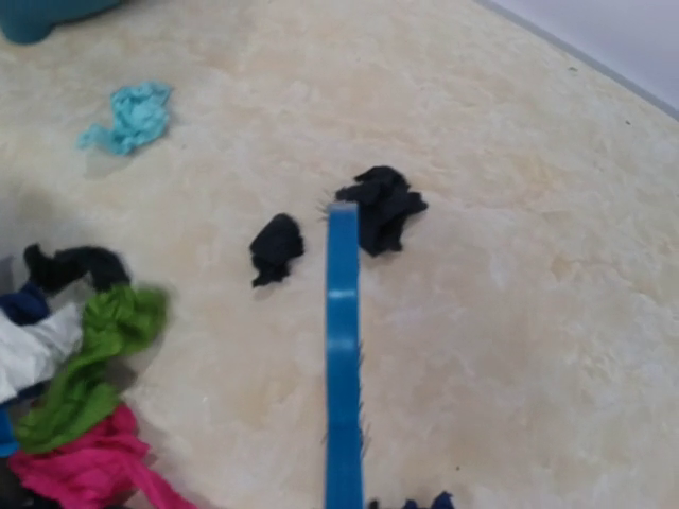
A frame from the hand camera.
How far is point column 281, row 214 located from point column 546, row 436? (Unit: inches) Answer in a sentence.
The 3D distance between point column 281, row 214 and point column 546, row 436 comes to 8.1 inches.

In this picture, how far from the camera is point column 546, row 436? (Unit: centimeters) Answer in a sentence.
From where the picture was taken, point column 546, row 436 is about 30.2 centimeters away.

